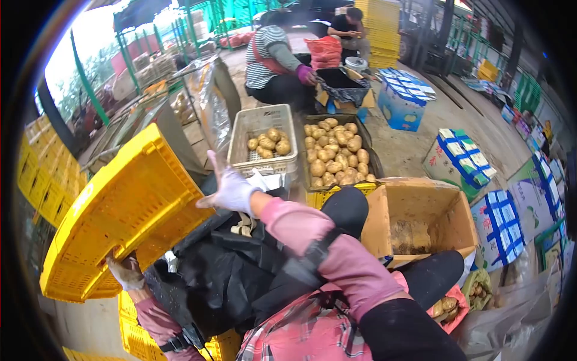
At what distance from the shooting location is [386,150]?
1.242 metres

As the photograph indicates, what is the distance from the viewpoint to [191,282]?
0.524m

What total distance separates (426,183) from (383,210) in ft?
0.897

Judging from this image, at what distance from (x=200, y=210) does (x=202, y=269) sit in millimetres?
230

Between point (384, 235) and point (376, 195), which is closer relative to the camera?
point (384, 235)

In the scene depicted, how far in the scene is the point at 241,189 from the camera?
1.122 feet

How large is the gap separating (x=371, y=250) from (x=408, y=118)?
1.252 meters

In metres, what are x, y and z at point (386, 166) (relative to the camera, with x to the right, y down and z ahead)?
(0.617, -0.192, 1.158)

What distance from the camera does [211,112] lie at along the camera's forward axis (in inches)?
39.35

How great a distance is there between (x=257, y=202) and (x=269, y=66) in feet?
3.907

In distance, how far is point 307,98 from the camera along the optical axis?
1.244m

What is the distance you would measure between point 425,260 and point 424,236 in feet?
1.812

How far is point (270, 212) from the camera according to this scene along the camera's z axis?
1.067 ft

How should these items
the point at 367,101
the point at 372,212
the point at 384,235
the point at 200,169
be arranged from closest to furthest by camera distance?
the point at 384,235, the point at 372,212, the point at 200,169, the point at 367,101

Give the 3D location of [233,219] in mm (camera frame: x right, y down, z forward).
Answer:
(-250, 97, 696)

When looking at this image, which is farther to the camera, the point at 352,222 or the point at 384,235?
the point at 384,235

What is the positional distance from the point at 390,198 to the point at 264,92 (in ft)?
3.570

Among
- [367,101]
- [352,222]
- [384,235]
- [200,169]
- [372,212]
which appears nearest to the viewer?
[352,222]

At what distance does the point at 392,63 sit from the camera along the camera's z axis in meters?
2.399

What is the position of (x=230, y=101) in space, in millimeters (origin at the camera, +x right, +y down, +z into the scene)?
(-461, -647, 1107)

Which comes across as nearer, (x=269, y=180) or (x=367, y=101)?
(x=269, y=180)

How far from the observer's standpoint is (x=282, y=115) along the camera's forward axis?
1.181 meters

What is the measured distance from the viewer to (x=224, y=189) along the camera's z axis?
13.48 inches
